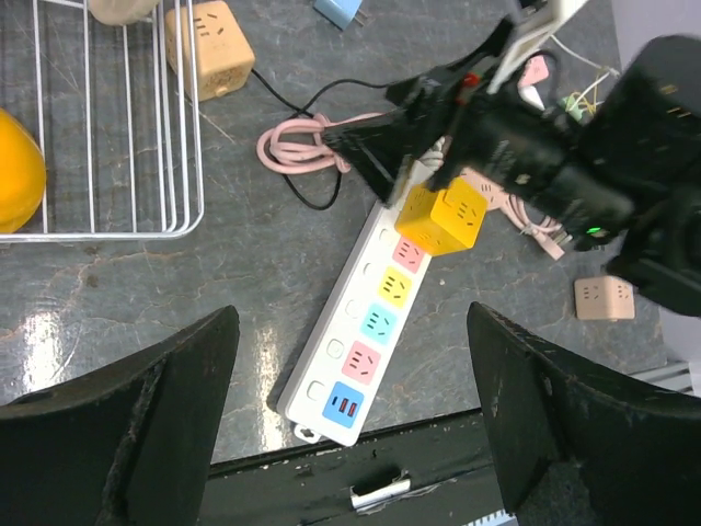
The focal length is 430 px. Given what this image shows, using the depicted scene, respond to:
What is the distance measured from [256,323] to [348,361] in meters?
0.092

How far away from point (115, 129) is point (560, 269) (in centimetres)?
56.8

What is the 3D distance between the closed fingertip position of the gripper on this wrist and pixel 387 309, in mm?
284

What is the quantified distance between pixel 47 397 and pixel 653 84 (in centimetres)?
24.6

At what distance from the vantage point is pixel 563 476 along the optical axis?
0.266 ft

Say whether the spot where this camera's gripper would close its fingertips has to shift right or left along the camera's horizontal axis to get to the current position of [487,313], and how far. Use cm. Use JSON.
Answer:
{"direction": "right", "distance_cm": 4.2}

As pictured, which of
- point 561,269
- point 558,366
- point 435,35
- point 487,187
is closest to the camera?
point 558,366

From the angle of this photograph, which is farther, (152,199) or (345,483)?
(345,483)

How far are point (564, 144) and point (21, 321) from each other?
1.305 feet

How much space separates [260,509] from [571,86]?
2.408 feet

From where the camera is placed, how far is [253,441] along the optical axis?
15.02 inches

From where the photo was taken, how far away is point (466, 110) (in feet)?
0.851

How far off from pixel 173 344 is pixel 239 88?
1.231ft

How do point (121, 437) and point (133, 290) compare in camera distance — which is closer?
point (121, 437)

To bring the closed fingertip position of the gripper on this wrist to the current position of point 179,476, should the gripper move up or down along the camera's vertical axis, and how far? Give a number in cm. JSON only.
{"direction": "down", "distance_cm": 3.2}

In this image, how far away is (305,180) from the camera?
17.34 inches

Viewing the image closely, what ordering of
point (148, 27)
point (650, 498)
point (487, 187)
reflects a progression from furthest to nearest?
point (487, 187)
point (148, 27)
point (650, 498)

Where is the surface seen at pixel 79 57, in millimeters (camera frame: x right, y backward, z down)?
(-233, -357, -174)

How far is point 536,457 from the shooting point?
94 mm

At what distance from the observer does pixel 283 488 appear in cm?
38.7

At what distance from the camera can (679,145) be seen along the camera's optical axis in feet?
0.667

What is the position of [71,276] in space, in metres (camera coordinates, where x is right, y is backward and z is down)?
(-0.224, -0.334, 0.010)

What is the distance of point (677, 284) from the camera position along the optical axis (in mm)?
243

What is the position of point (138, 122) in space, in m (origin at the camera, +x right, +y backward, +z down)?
(-0.191, -0.373, -0.125)

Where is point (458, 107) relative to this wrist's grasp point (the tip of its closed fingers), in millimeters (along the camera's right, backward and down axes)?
(64, -115, -115)

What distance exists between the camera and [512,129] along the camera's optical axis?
0.872 feet

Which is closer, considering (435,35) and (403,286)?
(403,286)
